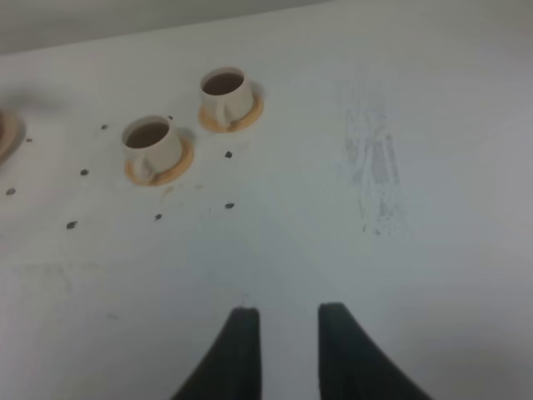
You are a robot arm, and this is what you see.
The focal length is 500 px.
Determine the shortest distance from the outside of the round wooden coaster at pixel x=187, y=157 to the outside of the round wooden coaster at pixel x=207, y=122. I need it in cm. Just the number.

2.7

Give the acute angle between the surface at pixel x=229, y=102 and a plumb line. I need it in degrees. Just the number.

2

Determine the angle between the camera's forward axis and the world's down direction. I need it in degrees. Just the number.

42

